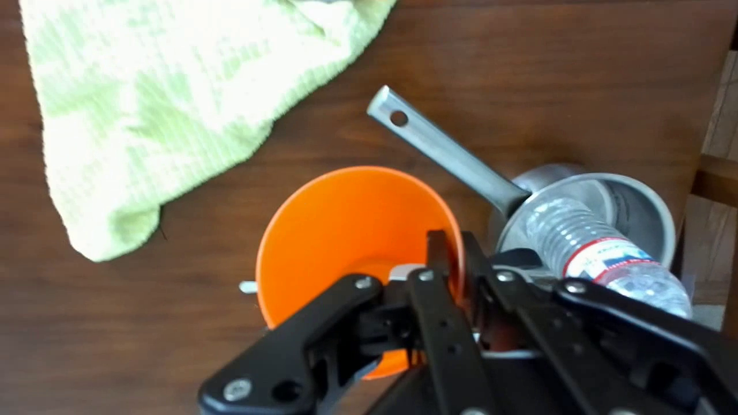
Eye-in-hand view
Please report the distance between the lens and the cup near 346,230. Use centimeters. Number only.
20.0
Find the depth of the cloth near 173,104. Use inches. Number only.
14.4
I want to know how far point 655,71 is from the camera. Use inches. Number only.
15.1
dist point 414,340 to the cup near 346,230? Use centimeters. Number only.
8.7
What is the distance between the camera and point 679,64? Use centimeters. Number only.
38.2
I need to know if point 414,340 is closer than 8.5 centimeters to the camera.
no
